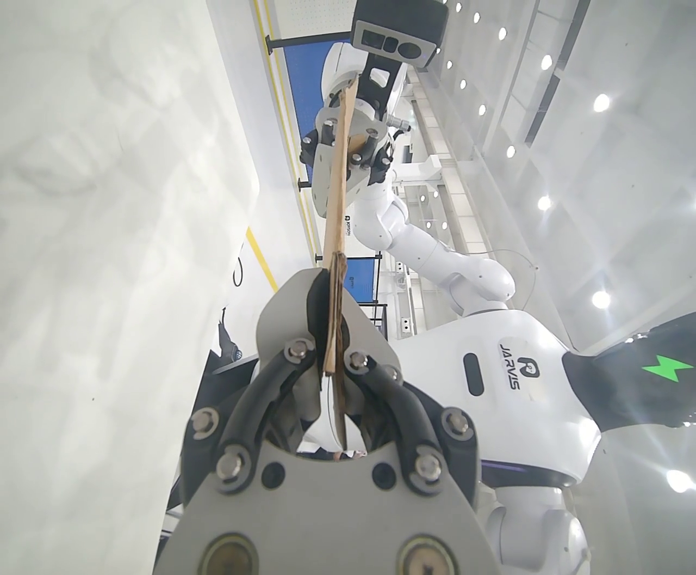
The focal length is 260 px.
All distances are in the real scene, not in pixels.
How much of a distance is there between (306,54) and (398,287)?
4.00 meters

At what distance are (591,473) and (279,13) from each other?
615.5 cm

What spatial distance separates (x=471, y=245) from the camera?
517.9 centimetres

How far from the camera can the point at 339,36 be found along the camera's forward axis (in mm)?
2193

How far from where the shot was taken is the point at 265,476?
0.197 feet

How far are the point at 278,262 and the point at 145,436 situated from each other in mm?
2462

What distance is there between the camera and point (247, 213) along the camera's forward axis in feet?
2.00

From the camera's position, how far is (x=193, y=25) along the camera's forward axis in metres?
0.37

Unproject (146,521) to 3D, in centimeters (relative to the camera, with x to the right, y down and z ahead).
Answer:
(-22.2, 27.4, 28.4)

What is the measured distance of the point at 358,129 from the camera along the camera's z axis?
244mm

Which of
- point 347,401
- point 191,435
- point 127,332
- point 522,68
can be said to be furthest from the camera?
point 522,68

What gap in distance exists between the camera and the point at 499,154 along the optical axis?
15.436 ft

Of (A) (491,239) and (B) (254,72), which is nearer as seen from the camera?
(B) (254,72)

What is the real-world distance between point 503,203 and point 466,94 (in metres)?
2.65

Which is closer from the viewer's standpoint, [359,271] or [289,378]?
[289,378]

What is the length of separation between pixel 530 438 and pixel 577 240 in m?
4.55

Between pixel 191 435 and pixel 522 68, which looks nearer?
pixel 191 435

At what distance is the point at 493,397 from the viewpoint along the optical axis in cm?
37.9

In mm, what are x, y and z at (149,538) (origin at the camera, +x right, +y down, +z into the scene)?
(-221, 297, 285)

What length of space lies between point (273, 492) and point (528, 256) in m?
5.30

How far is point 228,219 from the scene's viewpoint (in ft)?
1.71

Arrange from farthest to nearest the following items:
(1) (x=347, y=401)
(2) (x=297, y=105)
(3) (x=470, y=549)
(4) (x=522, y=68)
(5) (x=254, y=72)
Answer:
(4) (x=522, y=68), (2) (x=297, y=105), (5) (x=254, y=72), (1) (x=347, y=401), (3) (x=470, y=549)

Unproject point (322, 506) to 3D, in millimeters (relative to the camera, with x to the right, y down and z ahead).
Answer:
(-2, 45, 53)
